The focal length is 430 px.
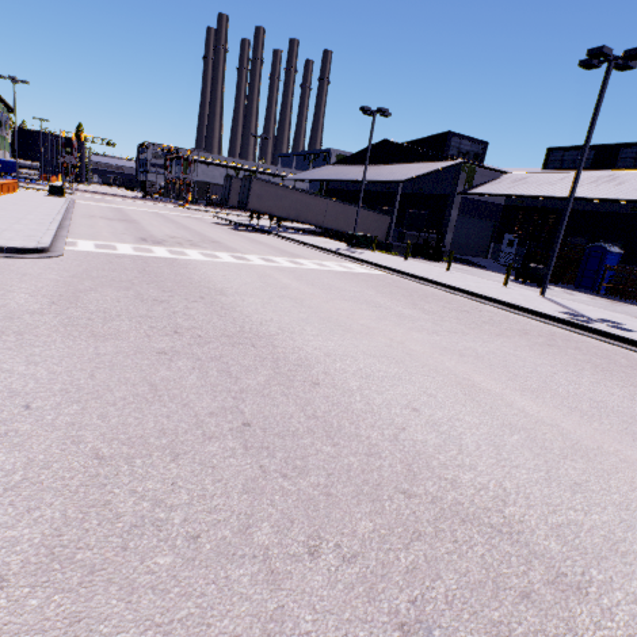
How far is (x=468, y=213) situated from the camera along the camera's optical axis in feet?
128

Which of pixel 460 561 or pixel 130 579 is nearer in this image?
pixel 130 579

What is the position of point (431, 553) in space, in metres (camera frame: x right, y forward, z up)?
(0.93, 3.54, -1.95)

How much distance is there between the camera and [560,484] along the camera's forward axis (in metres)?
4.93

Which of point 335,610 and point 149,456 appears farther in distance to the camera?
point 149,456

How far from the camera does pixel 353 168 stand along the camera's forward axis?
48254 mm

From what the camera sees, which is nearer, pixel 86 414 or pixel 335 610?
pixel 335 610

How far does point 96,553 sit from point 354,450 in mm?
2793

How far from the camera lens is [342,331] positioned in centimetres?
1002

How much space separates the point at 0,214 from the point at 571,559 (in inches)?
981

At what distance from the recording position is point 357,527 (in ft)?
12.1

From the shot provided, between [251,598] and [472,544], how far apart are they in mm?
1993

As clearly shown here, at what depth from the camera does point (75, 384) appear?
5466mm

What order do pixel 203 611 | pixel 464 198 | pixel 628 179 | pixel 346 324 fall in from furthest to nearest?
pixel 464 198
pixel 628 179
pixel 346 324
pixel 203 611

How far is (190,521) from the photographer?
136 inches

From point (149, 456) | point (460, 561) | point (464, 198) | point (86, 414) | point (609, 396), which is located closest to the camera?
point (460, 561)

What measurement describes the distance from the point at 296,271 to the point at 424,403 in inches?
488

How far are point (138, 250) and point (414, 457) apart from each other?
15.9 m

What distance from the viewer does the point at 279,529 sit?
139 inches

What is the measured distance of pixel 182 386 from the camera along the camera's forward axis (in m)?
5.87

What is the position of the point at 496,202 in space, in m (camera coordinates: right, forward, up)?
(16.06, 40.17, 10.42)

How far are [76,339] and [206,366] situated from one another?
2272 millimetres

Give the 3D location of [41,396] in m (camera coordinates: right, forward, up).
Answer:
(-3.30, 5.03, -0.93)
